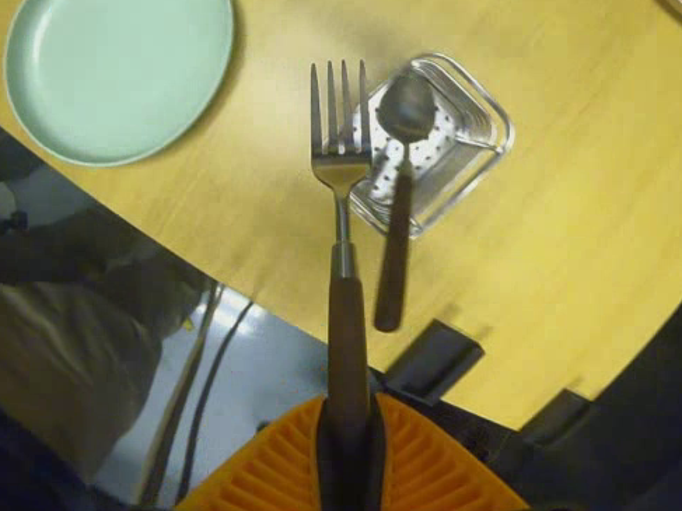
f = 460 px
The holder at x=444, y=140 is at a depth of 32.4 cm.
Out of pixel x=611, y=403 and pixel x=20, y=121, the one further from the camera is pixel x=611, y=403.
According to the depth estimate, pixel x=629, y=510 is 49.8 cm from the camera.
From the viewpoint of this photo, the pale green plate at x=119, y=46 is 29.8 cm away.
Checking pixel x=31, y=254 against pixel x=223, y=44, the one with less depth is pixel x=223, y=44.
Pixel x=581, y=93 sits 30.9 cm from the camera.
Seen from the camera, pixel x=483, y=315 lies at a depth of 37.1 cm.
